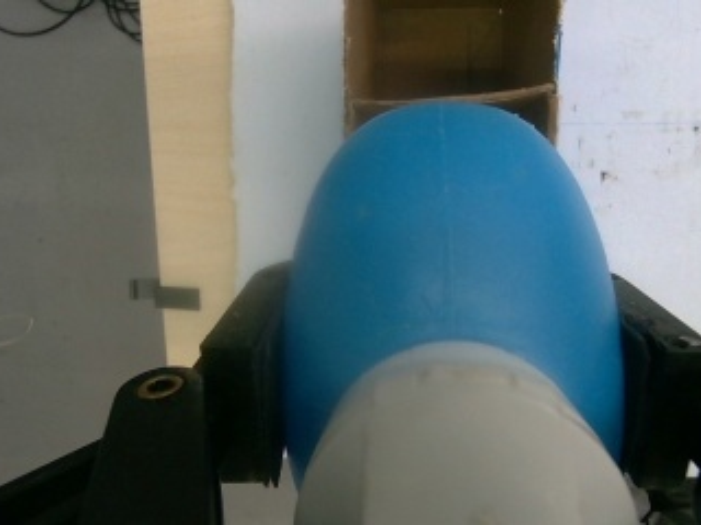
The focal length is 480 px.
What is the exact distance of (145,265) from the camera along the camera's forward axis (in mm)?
1160

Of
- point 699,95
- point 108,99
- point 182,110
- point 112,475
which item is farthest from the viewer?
point 108,99

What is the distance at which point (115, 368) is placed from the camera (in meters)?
1.220

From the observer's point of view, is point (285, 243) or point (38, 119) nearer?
point (285, 243)

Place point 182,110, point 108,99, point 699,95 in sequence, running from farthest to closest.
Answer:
point 108,99 → point 182,110 → point 699,95

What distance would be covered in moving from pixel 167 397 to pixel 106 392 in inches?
52.82

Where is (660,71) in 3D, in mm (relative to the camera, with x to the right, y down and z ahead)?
(238, -147, 346)

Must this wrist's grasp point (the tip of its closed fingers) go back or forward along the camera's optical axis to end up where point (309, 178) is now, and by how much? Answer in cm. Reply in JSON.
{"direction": "forward", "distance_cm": 29.7}

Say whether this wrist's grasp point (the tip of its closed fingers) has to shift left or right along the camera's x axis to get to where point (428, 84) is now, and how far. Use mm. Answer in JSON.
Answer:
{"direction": "right", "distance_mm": 44}

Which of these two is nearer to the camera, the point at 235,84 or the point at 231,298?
the point at 235,84

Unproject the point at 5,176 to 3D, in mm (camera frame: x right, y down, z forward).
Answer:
(-821, -207, 1189)

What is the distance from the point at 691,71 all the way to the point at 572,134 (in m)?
0.098

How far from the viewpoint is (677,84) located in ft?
1.134

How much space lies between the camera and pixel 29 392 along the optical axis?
126.8 cm

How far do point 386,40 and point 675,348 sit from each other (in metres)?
0.352

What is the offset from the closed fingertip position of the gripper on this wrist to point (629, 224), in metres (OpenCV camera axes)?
(0.207, -0.038, 0.254)

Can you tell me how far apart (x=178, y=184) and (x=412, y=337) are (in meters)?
0.414

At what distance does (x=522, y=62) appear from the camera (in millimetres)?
290

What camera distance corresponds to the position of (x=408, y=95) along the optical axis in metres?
0.372

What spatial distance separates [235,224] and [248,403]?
0.374 meters

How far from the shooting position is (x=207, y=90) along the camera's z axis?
42.0 cm

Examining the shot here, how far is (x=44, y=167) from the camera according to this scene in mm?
1167

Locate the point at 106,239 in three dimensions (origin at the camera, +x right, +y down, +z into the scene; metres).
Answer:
(-0.576, -0.055, 1.167)

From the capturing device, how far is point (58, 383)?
125.2 centimetres

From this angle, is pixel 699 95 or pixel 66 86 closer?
pixel 699 95

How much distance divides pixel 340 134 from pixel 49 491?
1.185 feet

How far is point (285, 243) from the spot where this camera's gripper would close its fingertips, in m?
0.319
